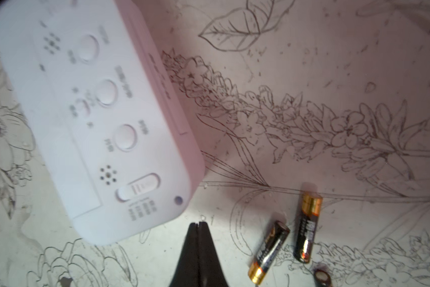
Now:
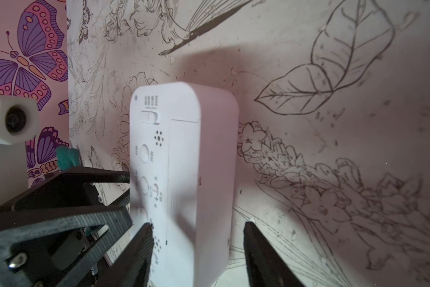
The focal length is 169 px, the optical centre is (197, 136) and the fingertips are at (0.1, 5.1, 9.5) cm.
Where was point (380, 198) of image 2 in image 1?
[282, 111]
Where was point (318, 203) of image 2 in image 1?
[246, 124]
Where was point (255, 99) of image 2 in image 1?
[199, 35]
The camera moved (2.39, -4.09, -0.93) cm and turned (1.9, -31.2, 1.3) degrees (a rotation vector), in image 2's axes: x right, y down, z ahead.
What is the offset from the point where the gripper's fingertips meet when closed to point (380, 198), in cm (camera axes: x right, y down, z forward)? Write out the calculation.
Same point in image 1: (282, 111)
Lens distortion: small
With the camera's turn undone = (282, 111) rotated by (-1.9, 31.2, -1.3) degrees = (464, 97)
Parallax in y = 97 - 198 = -101 px
Pixels from centre = 97 - 136 = -39 px
Depth = (focal length * move down - pixels from centre * move ahead) / parallax = (169 * (-4.09) - (-39) * (-0.93)) / (-101) = (-691.21 - 36.27) / (-101) = -727.48 / (-101) = 7.2 cm
Right of the camera = (x - centre x) * depth / focal length = (380 - 197) * 7.2 / 169 = 7.8 cm
Down from the camera = (y - centre y) * depth / focal length = (198 - 136) * 7.2 / 169 = 2.6 cm
From the fingertips = (right, down, depth) - fingertips = (7.8, 2.6, 7.2) - (0.1, 5.1, 9.5) = (7.7, -2.5, -2.3) cm
Would the fingertips close on that exact spot? no
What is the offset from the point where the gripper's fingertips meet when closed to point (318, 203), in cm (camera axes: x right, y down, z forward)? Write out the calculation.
Same point in image 1: (246, 124)
Lens distortion: small
With the camera's turn undone = (246, 124) rotated by (-1.9, 31.2, -1.3) degrees = (380, 123)
Parallax in y = 123 - 203 = -80 px
Pixels from centre = 123 - 136 = -13 px
Depth = (focal length * move down - pixels from centre * move ahead) / parallax = (169 * (-4.09) - (-13) * (-0.93)) / (-80) = (-691.21 - 12.09) / (-80) = -703.3 / (-80) = 8.8 cm
Right of the camera: about 6.3 cm
Down from the camera: about 3.3 cm
From the fingertips = (right, down, depth) - fingertips = (6.3, 3.3, 8.8) - (0.1, 5.1, 9.5) = (6.2, -1.8, -0.7) cm
Would the fingertips close on that exact spot? no
